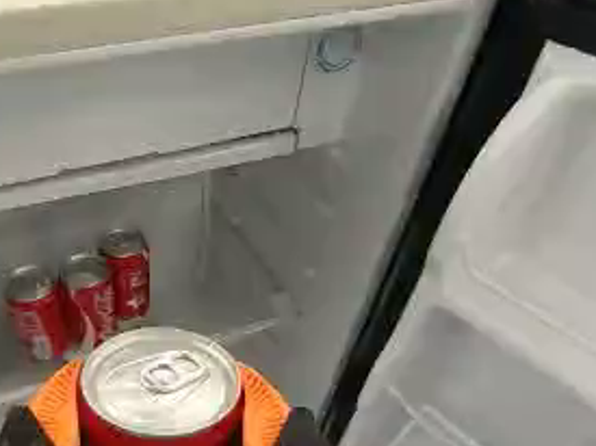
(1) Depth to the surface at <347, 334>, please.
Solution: 573 millimeters
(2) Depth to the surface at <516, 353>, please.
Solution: 367 millimeters
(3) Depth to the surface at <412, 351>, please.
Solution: 431 millimeters
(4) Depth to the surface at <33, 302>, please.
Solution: 469 millimeters
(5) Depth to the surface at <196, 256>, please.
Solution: 855 millimeters
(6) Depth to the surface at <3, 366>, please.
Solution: 516 millimeters
